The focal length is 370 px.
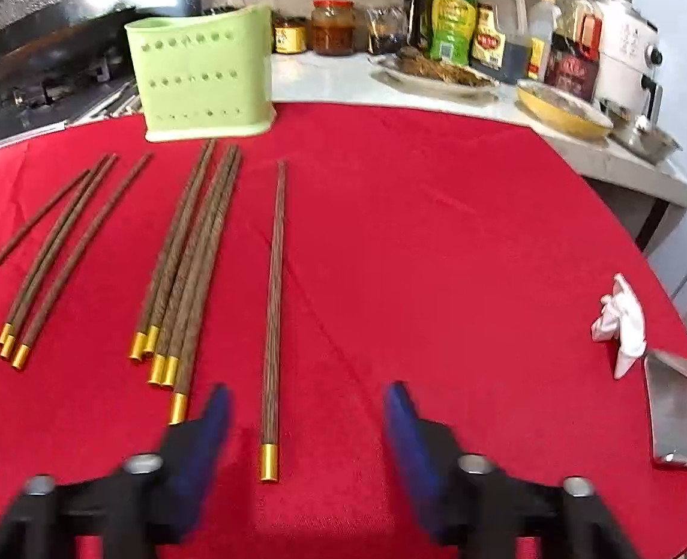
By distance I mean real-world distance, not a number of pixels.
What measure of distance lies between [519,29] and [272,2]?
545 millimetres

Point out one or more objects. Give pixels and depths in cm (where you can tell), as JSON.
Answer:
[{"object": "crumpled tissue", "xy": [620, 323], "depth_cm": 17.8}, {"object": "metal stand", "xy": [683, 401]}]

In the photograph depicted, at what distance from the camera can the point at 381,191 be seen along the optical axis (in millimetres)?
283

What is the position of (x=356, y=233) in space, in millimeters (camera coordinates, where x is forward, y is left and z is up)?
(244, -9, 30)

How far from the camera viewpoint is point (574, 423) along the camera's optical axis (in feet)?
0.504

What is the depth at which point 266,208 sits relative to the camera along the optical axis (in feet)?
0.852

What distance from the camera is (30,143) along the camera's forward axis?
1.238ft

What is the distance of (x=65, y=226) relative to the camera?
0.232m

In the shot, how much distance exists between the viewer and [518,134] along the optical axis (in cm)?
41.7

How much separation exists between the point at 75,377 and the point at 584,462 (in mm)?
265

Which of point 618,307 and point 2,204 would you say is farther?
point 2,204

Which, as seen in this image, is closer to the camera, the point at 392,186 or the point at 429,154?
the point at 392,186

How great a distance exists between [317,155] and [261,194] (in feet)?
0.261

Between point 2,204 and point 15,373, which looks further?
point 2,204

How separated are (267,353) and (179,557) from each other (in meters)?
0.102

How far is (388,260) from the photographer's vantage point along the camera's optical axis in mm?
228

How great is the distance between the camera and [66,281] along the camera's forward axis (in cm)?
19.7

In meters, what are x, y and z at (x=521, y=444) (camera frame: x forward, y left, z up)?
(0.147, -0.086, -0.075)
